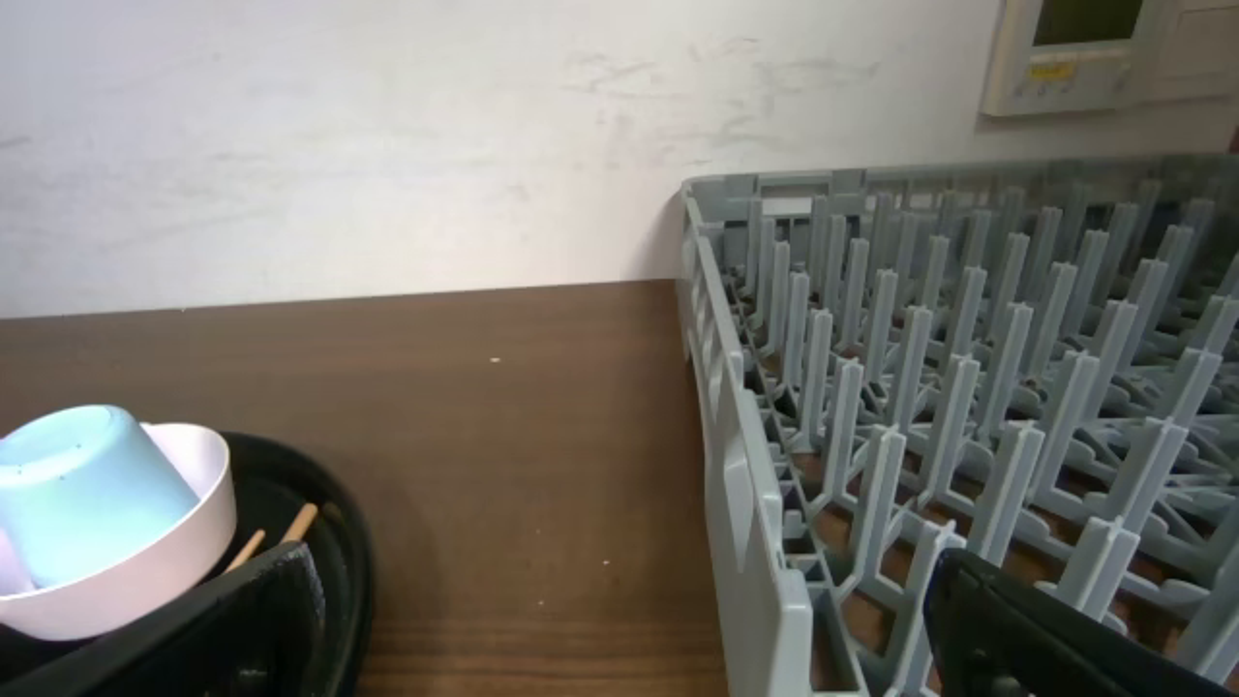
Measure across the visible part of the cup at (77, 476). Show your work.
Real size ≈ 8.0 cm
Endpoints: (43, 416), (125, 559)
Apparent size = √((125 − 43)² + (559 − 416)²) = 165 px
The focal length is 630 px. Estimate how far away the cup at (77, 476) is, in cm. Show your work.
Depth = focal length × real size / apparent size = 630 × 8.0 / 165 = 30.5 cm
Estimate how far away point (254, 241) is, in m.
0.620
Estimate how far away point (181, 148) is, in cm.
57.8
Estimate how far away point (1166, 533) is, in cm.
29.3
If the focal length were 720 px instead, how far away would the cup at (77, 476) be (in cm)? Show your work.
Depth = focal length × real size / apparent size = 720 × 8.0 / 165 = 34.9 cm
